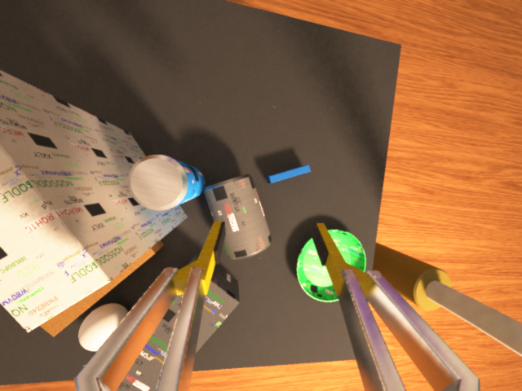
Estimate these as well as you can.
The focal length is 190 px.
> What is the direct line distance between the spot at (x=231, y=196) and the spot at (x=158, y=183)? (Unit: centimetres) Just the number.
9.1
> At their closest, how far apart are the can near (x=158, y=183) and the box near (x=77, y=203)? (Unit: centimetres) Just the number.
0.5
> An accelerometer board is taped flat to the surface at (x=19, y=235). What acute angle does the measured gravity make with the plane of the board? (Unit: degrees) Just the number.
90
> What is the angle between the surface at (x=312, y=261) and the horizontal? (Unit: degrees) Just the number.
0
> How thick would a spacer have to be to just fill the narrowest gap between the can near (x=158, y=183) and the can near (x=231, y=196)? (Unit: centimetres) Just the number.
0.4
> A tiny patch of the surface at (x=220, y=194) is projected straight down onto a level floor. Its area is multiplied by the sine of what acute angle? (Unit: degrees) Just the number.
68
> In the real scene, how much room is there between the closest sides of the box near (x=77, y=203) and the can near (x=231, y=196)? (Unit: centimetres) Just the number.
4.3
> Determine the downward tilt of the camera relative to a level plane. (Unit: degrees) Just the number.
80
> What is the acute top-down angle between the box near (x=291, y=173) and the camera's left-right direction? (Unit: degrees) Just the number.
16
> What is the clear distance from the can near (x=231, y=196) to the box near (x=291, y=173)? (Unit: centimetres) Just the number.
2.7
